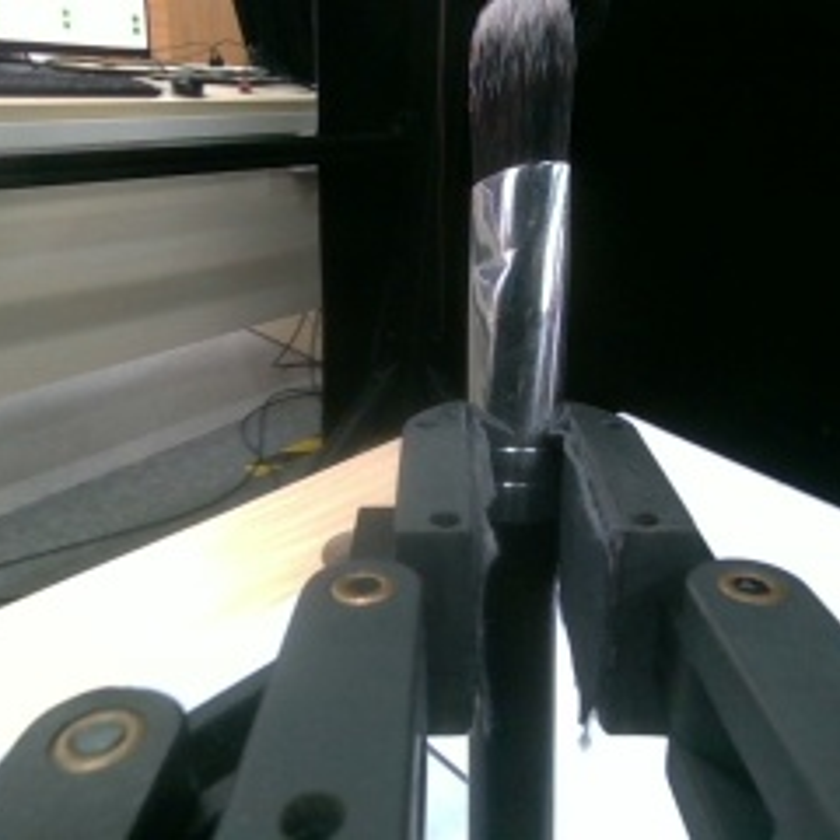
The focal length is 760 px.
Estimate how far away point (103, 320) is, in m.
1.448
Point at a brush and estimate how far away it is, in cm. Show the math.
Position in the image: (519, 71)
Endpoints: (470, 259), (565, 259)
Apparent size = 565 - 470 = 95 px
Actual size: about 1.1 cm
Distance from the camera = focal length * actual size / apparent size = 760 * 1.1 / 95 = 8.8 cm
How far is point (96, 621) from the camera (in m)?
0.370
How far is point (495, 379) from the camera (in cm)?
8.7
